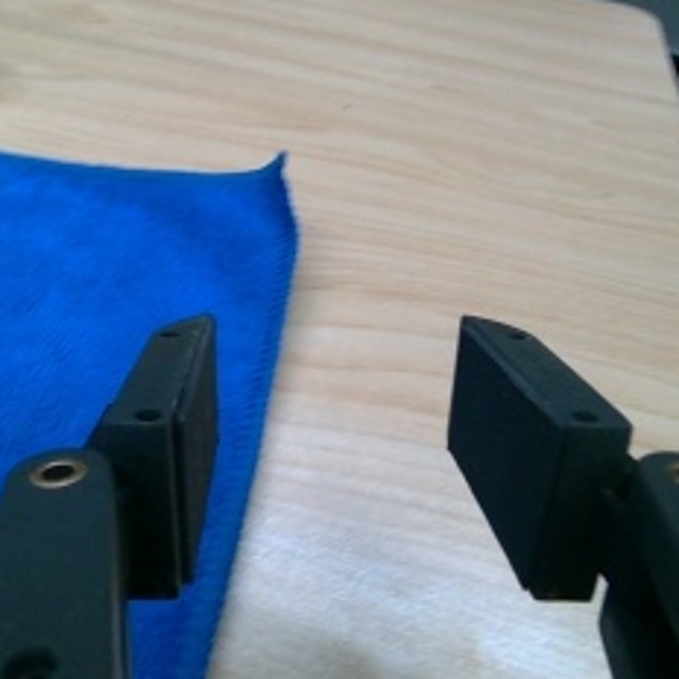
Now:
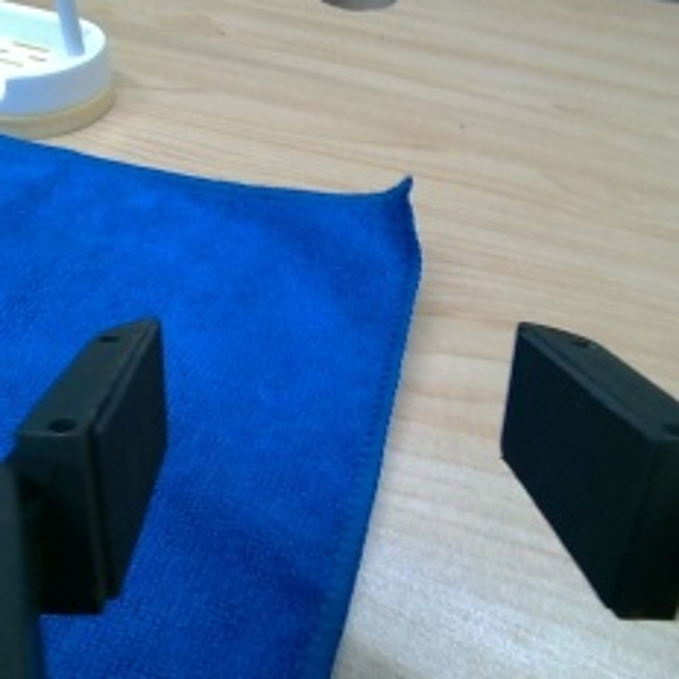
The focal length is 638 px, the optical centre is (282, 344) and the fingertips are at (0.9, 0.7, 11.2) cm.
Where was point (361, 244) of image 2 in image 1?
[241, 222]
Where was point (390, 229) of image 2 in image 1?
[268, 206]
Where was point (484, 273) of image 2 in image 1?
[365, 246]
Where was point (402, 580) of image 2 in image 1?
[286, 547]
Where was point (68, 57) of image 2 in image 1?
out of view
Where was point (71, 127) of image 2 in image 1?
out of view
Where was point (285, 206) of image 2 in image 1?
[166, 188]
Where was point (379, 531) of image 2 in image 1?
[262, 501]
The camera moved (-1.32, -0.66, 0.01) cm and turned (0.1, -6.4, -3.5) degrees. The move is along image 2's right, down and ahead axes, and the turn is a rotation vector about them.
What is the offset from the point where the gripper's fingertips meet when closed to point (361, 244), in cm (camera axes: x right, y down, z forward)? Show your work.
Match in image 1: (241, 222)
Lens distortion: small
Corrected for the turn = (241, 222) rotated by (-0.1, 6.4, 3.5) degrees = (320, 223)
Disparity in x = 320 - 361 = -41 px
Pixels from centre = 320 - 282 = 38 px
Depth = (focal length * move right - pixels from centre * move ahead) / disparity = (638 * (-1.32) - 38 * 0.01) / (-41) = (-842.16 - 0.38) / (-41) = -842.54 / (-41) = 20.5 cm
Right of the camera = (x - centre x) * depth / focal length = (361 - 282) * 20.5 / 638 = 2.5 cm
Down from the camera = (y - centre y) * depth / focal length = (244 - 344) * 20.5 / 638 = -3.2 cm
From the fingertips = (right, down, depth) - fingertips = (2.5, -3.2, 20.5) - (0.9, 0.7, 11.2) = (1.6, -3.9, 9.3) cm
Between the fingers? no
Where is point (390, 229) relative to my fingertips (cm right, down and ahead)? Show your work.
Match in image 1: (268, 206)
Lens distortion: small
Corrected for the turn = (268, 206) rotated by (-0.1, 6.4, 3.5) degrees = (348, 208)
Disparity in x = 348 - 390 = -42 px
Pixels from centre = 348 - 282 = 66 px
Depth = (focal length * move right - pixels from centre * move ahead) / disparity = (638 * (-1.32) - 66 * 0.01) / (-42) = (-842.16 - 0.66) / (-42) = -842.82 / (-42) = 20.1 cm
Right of the camera = (x - centre x) * depth / focal length = (390 - 282) * 20.1 / 638 = 3.4 cm
Down from the camera = (y - centre y) * depth / focal length = (229 - 344) * 20.1 / 638 = -3.6 cm
From the fingertips = (right, down, depth) - fingertips = (3.4, -3.6, 20.1) - (0.9, 0.7, 11.2) = (2.5, -4.3, 8.9) cm
Between the fingers? no
